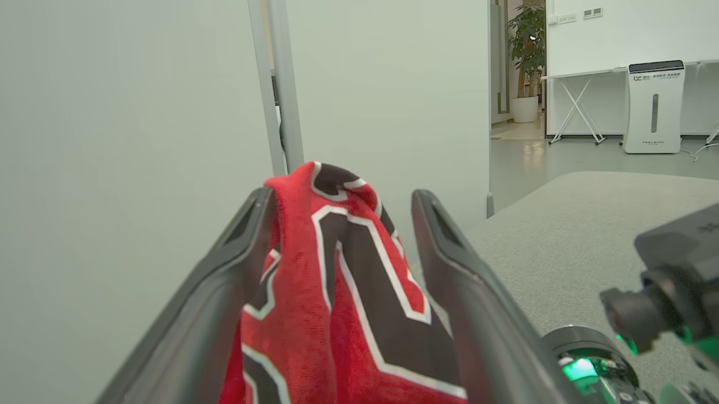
the spot at pixel x=277, y=62 compared to the jersey seen at x=339, y=306, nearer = jersey seen at x=339, y=306
lens-to-spot at pixel x=618, y=131 distance (centimetres) = 341.8
the spot at pixel x=159, y=99 compared to the spot at pixel x=506, y=181, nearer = spot at pixel x=159, y=99
distance to the spot at pixel x=181, y=190 minus distance to the spot at pixel x=8, y=80 (centimetres) = 18.8
the spot at pixel x=157, y=232 z distance from camera (centimetres) = 55.8
measured distance the jersey seen at x=339, y=306 to the spot at pixel x=8, y=80 (centimetres) = 56.0
